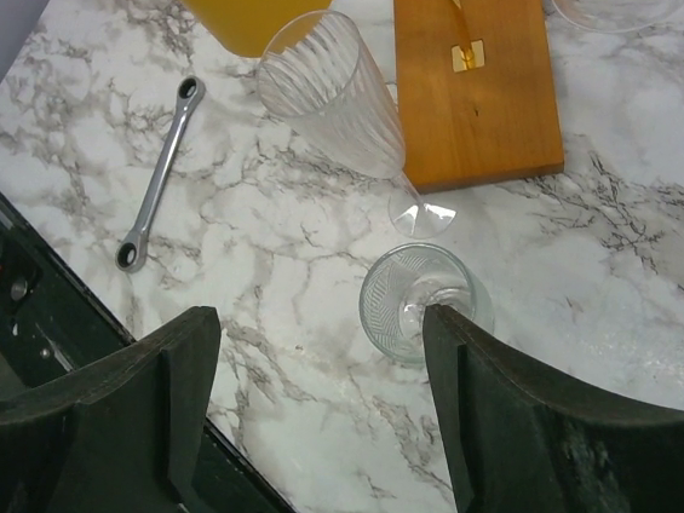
Find the distance between pixel (494, 22) and pixel (9, 368). Use inches. Reply in plain English. Looks like 25.6 inches.
Does pixel (282, 85) fall at a range of less than 5.7 inches from the camera? Write 1 for yes and 0 for no. 0
the depth at pixel (649, 35)? Use inches. Reply in plain English. About 13.9 inches.
Distance of pixel (67, 169) relative to pixel (507, 236)? Use inches. Reply in plain English. Looks like 21.8 inches.
